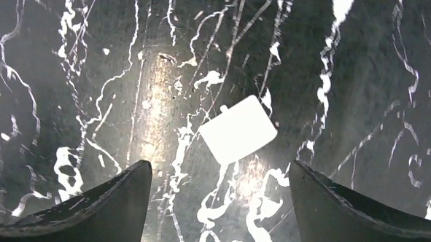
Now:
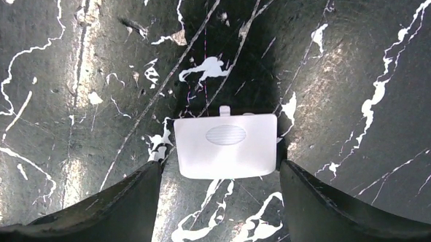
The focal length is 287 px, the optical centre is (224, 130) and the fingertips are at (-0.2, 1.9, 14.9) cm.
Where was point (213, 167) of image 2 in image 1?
[225, 152]
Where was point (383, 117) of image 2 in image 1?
[336, 101]
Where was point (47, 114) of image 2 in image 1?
[119, 117]
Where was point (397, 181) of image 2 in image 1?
[366, 155]
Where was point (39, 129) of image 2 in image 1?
[113, 128]
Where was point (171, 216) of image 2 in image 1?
[196, 196]
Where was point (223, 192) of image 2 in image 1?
[231, 172]
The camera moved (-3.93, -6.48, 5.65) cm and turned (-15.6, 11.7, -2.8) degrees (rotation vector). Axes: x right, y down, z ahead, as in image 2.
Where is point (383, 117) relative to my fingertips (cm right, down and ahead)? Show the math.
Same point in image 1: (336, 101)
Lens distortion: small
Without the rotation = (336, 101) rotated by (15.6, -11.7, 2.8) degrees = (280, 26)
Shift in x = 280 - 383 = -103 px
Pixels from centre = 280 - 224 = 56 px
Depth = (focal length * move right - pixels from centre * move ahead) / shift = (287 * (-3.93) - 56 * 5.65) / (-103) = (-1127.91 - 316.4) / (-103) = -1444.31 / (-103) = 14.0 cm
Right of the camera = (x - centre x) * depth / focal length = (383 - 224) * 14.0 / 287 = 7.8 cm
Down from the camera = (y - centre y) * depth / focal length = (117 - 130) * 14.0 / 287 = -0.6 cm
Offset = (right, down, depth) - fingertips = (7.8, -0.6, 14.0) - (-0.2, 1.9, 14.9) = (8.0, -2.5, -0.9) cm
Is that point where the fingertips would close? no
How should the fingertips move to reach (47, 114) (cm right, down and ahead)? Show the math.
Same point in image 1: (119, 117)
Lens distortion: small
Without the rotation = (119, 117) rotated by (15.6, -11.7, 2.8) degrees = (40, 22)
Shift in y = 22 - 114 = -92 px
Pixels from centre = 22 - 130 = -108 px
Depth = (focal length * move down - pixels from centre * move ahead) / shift = (287 * (-6.48) - (-108) * 5.65) / (-92) = (-1859.76 - (-610.2)) / (-92) = -1249.56 / (-92) = 13.6 cm
Right of the camera = (x - centre x) * depth / focal length = (47 - 224) * 13.6 / 287 = -8.4 cm
Down from the camera = (y - centre y) * depth / focal length = (114 - 130) * 13.6 / 287 = -0.8 cm
Offset = (right, down, depth) - fingertips = (-8.4, -0.8, 13.6) - (-0.2, 1.9, 14.9) = (-8.2, -2.7, -1.3) cm
Is that point where the fingertips would close? no
